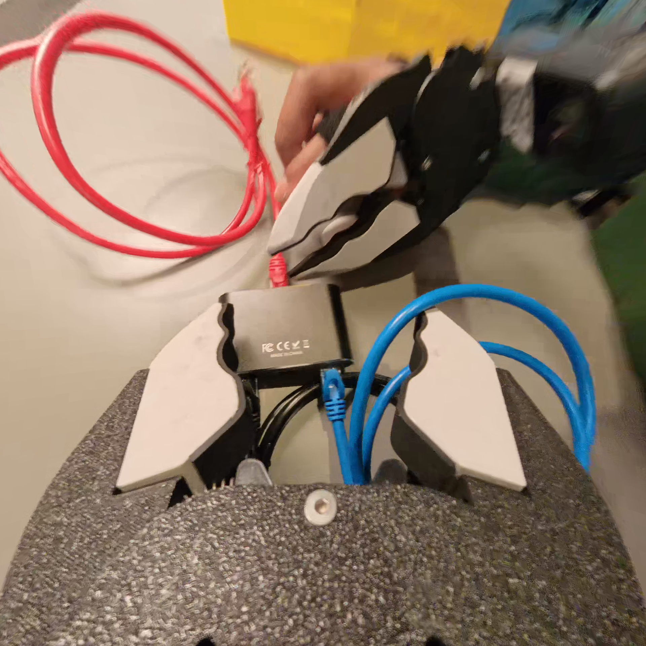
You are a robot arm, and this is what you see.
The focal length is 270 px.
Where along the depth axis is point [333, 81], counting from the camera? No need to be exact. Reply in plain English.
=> In this image, the depth of point [333, 81] is roughly 16 cm.
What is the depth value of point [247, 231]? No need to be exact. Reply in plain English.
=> Along the camera's viewing axis, point [247, 231] is 18 cm out.
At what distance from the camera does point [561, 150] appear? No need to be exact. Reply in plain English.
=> Point [561, 150] appears at a camera distance of 12 cm.
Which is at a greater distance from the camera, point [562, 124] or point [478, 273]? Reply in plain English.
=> Between point [478, 273] and point [562, 124], the one that lies farther from the camera is point [478, 273].
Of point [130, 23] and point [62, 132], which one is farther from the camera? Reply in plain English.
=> Seen from the camera, of point [62, 132] and point [130, 23] the further one is point [62, 132].
